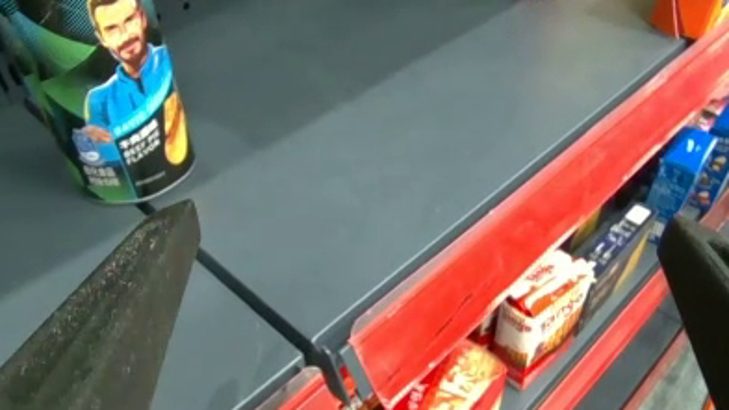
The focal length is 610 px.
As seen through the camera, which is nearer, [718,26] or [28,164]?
[28,164]

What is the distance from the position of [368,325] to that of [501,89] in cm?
20.1

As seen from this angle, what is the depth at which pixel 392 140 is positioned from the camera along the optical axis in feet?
1.195

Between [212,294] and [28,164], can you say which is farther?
[28,164]

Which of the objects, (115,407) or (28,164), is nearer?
(115,407)

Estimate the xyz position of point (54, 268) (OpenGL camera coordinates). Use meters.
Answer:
(-0.148, -0.030, -0.298)

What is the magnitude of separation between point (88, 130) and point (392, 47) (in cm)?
21.7

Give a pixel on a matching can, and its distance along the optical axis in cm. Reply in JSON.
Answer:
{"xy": [95, 60], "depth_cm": 27.9}

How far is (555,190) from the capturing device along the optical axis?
0.342 metres

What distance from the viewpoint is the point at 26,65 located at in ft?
0.942

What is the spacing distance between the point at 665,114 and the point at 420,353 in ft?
0.806

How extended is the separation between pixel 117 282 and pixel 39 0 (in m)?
0.203

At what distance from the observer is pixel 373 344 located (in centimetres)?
26.8

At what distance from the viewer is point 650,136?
399 millimetres

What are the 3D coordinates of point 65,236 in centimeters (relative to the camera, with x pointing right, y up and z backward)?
(-14.9, -1.6, -31.4)

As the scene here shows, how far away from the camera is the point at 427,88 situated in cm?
40.3

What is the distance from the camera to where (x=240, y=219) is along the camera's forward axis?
1.047 feet

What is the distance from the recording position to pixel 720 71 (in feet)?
1.480
